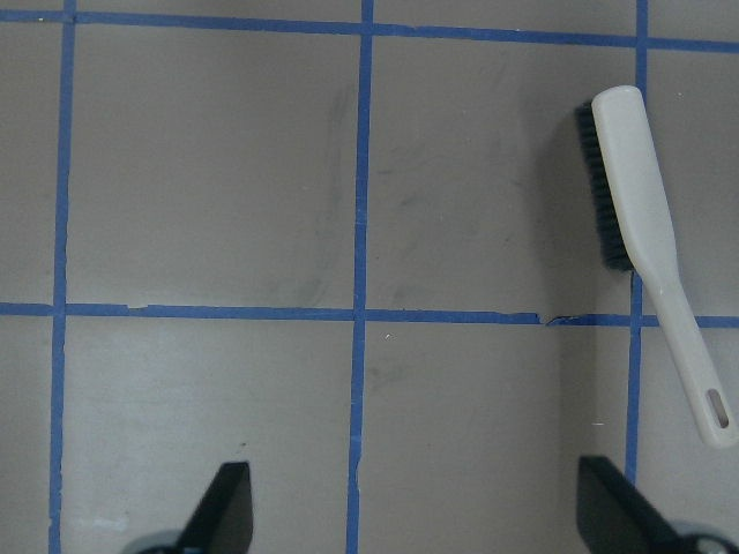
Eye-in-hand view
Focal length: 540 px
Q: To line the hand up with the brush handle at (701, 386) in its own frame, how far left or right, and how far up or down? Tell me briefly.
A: It's 218 mm to the right and 40 mm down.
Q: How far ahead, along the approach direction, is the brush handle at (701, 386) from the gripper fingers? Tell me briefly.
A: Around 214 mm forward.
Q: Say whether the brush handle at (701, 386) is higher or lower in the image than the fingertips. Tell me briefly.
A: The brush handle at (701, 386) is higher in the image.
